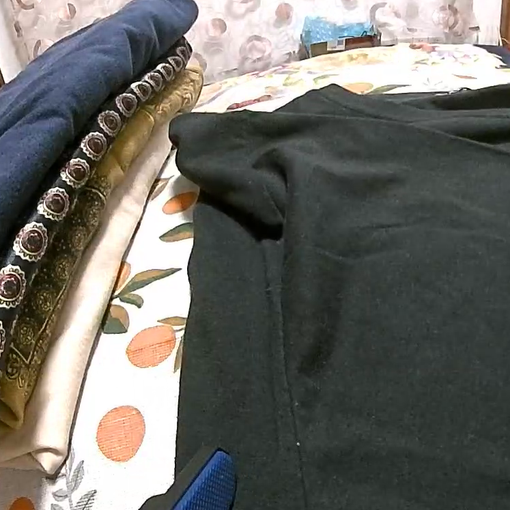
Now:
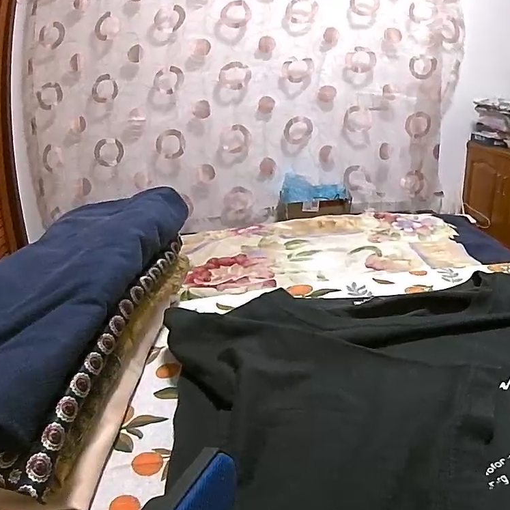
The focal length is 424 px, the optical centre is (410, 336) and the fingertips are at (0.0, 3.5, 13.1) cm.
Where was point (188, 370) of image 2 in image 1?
[209, 191]
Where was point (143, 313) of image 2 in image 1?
[138, 131]
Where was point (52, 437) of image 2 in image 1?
out of view
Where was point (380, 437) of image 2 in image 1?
out of view
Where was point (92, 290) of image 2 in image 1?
[52, 98]
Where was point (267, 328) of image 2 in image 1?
[328, 121]
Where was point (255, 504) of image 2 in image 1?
[356, 394]
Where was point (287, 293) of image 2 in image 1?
[342, 88]
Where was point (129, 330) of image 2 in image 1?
[115, 153]
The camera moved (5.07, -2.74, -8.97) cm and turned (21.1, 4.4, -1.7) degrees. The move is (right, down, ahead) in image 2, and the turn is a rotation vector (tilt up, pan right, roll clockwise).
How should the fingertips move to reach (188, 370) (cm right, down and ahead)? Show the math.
In image 1: (209, 191)
Lens distortion: too large to triangulate
Estimated depth ~ 25.8 cm
Right of the camera ~ -15.0 cm
Down from the camera ~ 2.3 cm
From the fingertips = (right, down, depth) - fingertips = (-15.0, 2.3, 25.8) - (0.0, 3.5, 13.1) = (-15.0, -1.2, 12.7) cm
Between the fingers? no
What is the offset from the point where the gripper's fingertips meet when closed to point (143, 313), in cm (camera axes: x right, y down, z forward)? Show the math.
In image 1: (138, 131)
Lens distortion: too large to triangulate
Estimated depth ~ 26.6 cm
Right of the camera ~ -19.6 cm
Down from the camera ~ -1.7 cm
From the fingertips = (right, down, depth) - fingertips = (-19.6, -1.7, 26.6) - (0.0, 3.5, 13.1) = (-19.6, -5.2, 13.5) cm
Between the fingers? no
